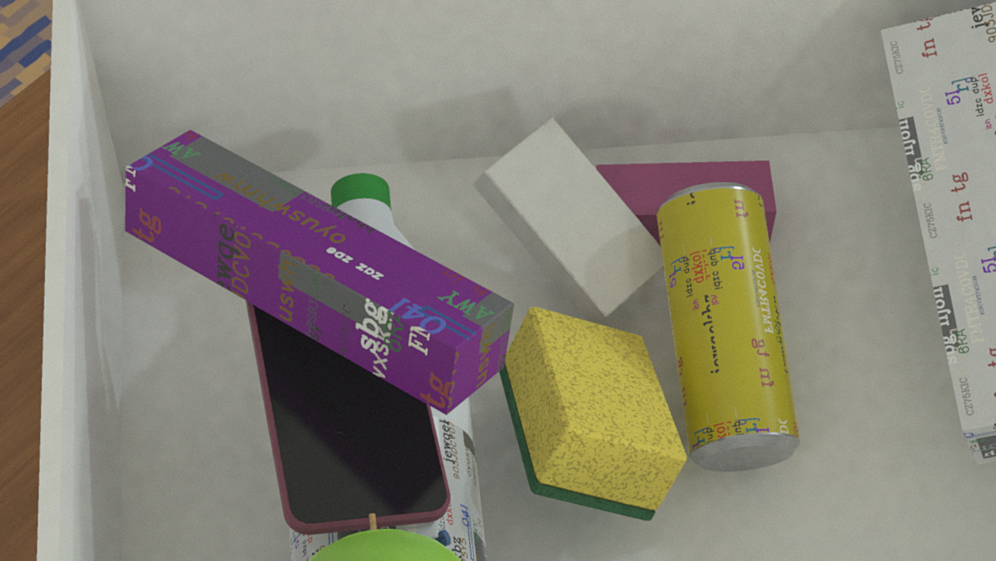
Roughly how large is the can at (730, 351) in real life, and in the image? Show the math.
Physical size ≈ 14.0 cm
Edges: (708, 183), (747, 470)
Size in the image = √((747 - 708)² + (470 - 183)²) = 290 px
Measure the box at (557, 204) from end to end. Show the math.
Physical size ≈ 9.4 cm
Edges: (511, 150), (632, 294)
Size in the image = √((632 - 511)² + (294 - 150)²) = 188 px
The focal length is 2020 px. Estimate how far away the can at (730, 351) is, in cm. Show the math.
Depth = focal length · physical size / size in the image = 2020 · 14.0 / 290 = 97.5 cm
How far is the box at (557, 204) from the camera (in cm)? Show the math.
Depth = focal length · physical size / size in the image = 2020 · 9.4 / 188 = 101.0 cm
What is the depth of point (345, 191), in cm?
101.1
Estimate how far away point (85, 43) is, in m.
0.975
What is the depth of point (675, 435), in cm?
92.7
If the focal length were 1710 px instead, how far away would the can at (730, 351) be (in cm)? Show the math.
Depth = focal length · physical size / size in the image = 1710 · 14.0 / 290 = 82.6 cm
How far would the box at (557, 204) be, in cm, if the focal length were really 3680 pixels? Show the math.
Depth = focal length · physical size / size in the image = 3680 · 9.4 / 188 = 184.0 cm
